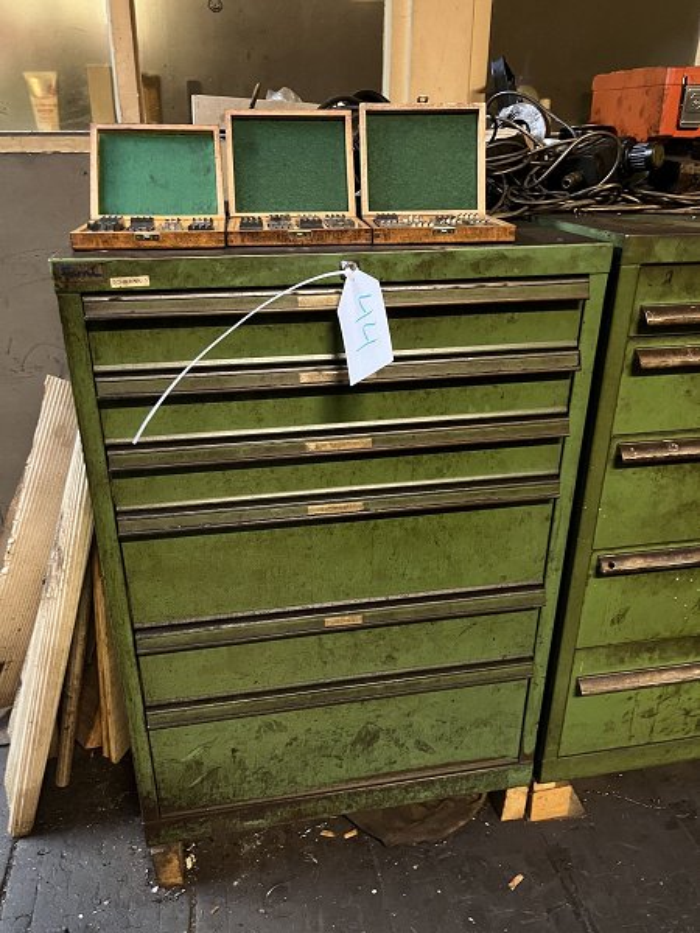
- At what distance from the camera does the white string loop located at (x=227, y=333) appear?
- about 134.9 cm
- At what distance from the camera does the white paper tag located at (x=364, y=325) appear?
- about 133.2 cm
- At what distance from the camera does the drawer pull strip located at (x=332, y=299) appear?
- about 134.7 cm
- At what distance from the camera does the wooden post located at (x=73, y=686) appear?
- about 185.3 cm
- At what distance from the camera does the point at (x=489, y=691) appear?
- about 169.0 cm
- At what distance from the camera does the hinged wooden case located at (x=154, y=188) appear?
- about 145.7 cm
